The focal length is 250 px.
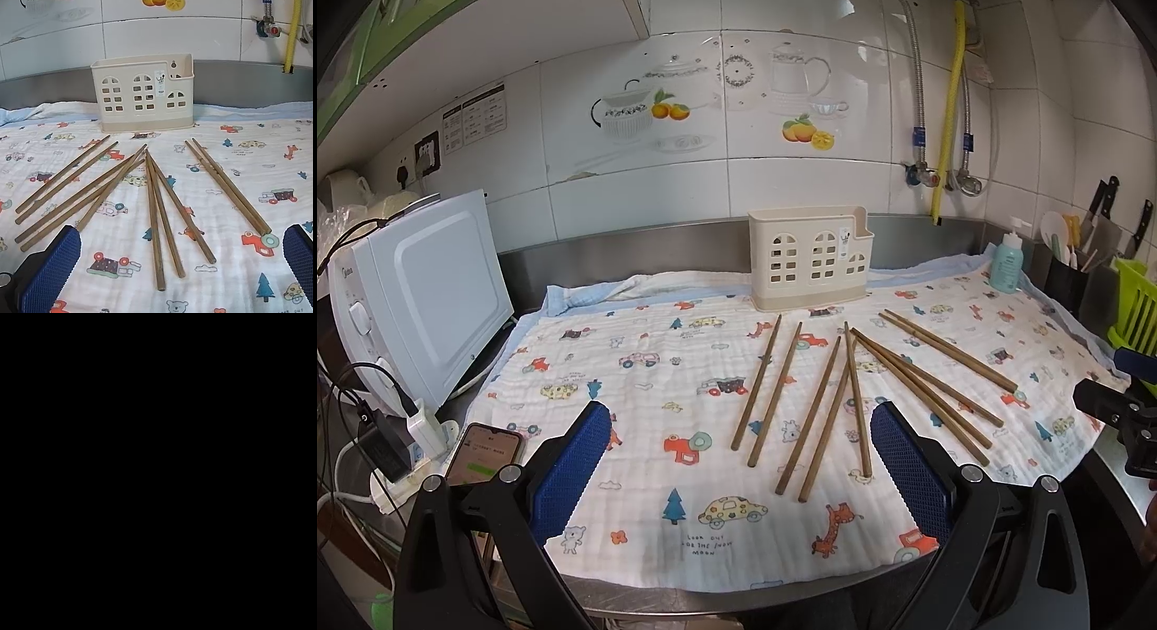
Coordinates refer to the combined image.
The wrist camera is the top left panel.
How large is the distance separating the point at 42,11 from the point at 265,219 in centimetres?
67.1

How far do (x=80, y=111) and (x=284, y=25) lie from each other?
55.2 centimetres

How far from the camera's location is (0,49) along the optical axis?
0.577m

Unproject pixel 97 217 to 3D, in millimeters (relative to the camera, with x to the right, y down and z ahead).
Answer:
(-77, 78, 312)

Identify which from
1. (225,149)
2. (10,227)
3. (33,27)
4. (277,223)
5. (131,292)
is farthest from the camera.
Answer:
(33,27)

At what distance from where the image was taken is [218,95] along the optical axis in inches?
22.94

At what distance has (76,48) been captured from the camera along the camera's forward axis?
1.881 ft

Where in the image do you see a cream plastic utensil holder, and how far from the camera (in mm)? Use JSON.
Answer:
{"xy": [145, 92], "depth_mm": 462}

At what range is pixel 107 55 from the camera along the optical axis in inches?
22.79

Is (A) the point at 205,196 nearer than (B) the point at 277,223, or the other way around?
(B) the point at 277,223

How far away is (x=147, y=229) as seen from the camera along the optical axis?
289 mm

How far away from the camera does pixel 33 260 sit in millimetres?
80

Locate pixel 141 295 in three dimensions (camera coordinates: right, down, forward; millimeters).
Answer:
(-17, 134, 215)

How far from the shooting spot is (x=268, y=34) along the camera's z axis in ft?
1.484

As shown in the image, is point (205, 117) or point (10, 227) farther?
point (205, 117)

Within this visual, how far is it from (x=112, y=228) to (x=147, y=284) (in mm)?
90

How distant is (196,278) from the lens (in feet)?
0.745
